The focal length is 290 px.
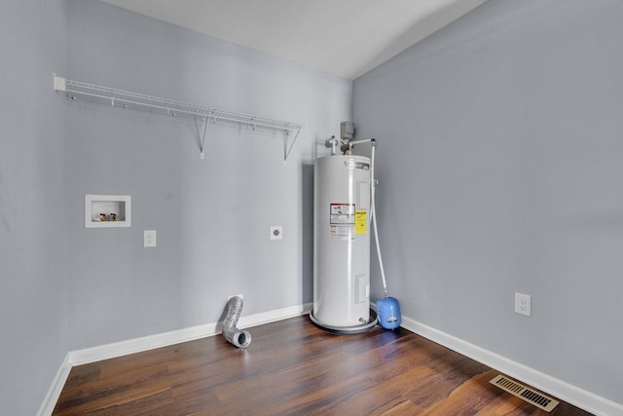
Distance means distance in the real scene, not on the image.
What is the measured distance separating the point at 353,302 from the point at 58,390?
1.97m

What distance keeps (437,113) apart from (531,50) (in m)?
0.67

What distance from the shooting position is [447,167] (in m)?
2.23

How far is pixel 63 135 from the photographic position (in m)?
1.81

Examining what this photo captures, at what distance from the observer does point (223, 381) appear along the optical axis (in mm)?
1750

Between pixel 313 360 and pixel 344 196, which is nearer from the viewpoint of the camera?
pixel 313 360

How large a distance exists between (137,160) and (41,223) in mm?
796

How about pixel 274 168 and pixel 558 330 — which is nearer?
pixel 558 330

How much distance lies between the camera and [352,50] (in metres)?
2.57

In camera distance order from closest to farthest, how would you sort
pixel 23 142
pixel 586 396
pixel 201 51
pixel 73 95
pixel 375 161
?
pixel 23 142 < pixel 586 396 < pixel 73 95 < pixel 201 51 < pixel 375 161

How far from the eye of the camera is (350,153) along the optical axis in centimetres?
276

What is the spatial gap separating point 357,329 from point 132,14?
293cm

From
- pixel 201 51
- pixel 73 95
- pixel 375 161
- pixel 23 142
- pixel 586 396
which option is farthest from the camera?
pixel 375 161

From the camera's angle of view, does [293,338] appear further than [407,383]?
Yes

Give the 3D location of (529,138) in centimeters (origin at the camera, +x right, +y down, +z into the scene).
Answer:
(132, -42, 176)

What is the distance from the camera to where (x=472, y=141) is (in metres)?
2.07

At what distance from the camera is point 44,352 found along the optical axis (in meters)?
1.42

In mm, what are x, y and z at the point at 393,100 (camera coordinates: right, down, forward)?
(763, -993, 2686)

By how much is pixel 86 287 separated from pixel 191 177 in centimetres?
101

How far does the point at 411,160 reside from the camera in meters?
2.52

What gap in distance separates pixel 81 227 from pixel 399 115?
2.61m

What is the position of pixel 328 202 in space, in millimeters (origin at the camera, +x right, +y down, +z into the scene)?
(145, -50, 2471)

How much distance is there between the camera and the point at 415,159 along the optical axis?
249cm
